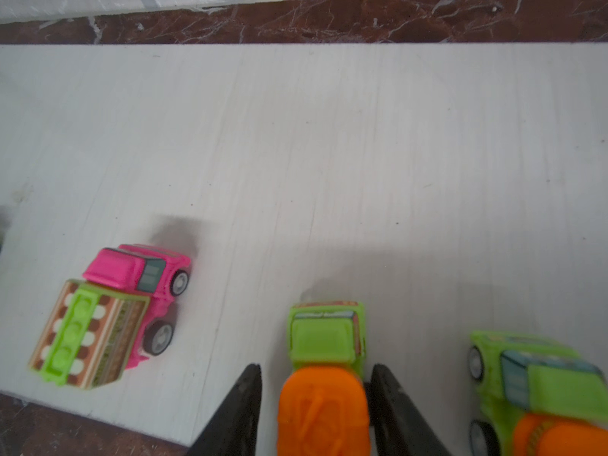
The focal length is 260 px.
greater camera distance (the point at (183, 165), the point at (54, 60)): the point at (54, 60)
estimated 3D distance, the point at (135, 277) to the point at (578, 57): 22.5 cm
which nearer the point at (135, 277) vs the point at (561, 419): the point at (561, 419)
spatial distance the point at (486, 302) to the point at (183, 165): 15.7 cm
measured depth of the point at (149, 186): 14.3 cm
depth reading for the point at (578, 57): 12.6 cm
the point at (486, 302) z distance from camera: 10.0 cm
